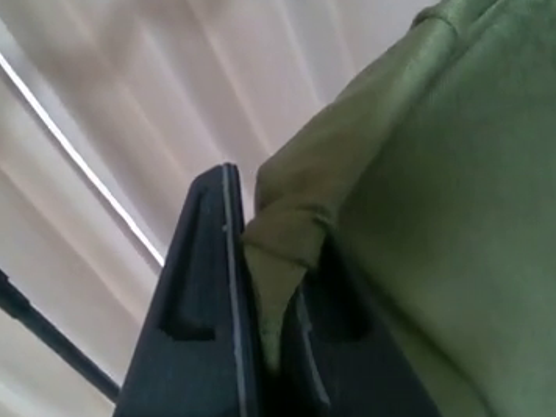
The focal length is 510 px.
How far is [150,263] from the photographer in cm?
83.1

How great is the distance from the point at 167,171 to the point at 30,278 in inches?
11.30

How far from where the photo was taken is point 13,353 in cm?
82.2

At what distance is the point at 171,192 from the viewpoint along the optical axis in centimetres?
77.7

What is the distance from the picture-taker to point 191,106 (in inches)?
27.68

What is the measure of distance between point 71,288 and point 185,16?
475 mm

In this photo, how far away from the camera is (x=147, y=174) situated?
740 millimetres

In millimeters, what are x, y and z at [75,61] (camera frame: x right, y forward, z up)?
(-254, 608, 185)

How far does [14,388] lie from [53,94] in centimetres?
58.6

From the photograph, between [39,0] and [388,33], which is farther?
[388,33]

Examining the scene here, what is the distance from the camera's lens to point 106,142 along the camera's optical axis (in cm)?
68.4

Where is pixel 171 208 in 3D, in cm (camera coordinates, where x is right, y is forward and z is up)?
(-17.3, 80.1, 0.0)

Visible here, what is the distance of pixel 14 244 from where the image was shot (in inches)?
28.43

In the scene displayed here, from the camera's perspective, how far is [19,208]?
2.249 feet

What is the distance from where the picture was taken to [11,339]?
0.801 meters

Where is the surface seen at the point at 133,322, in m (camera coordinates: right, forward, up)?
(-0.266, 0.904, -0.210)

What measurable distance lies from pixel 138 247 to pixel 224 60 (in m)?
0.326

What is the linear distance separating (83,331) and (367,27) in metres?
0.693

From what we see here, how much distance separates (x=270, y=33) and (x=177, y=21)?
13.5 centimetres
